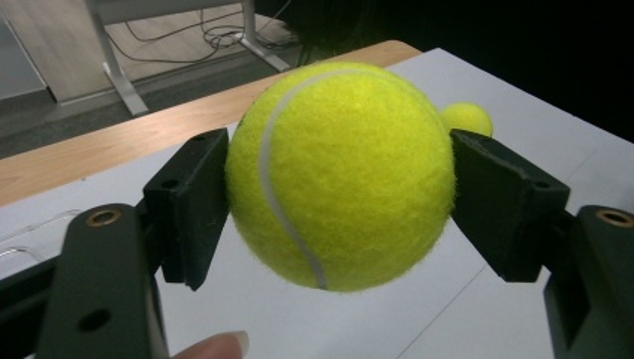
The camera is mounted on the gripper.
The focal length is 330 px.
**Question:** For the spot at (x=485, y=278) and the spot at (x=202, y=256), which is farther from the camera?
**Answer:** the spot at (x=485, y=278)

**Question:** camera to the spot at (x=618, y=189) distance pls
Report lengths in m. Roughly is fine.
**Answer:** ~0.38m

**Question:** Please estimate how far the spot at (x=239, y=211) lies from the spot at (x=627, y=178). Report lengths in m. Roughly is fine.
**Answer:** ~0.50m

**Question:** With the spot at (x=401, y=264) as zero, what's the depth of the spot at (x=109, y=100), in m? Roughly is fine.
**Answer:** ~1.46m

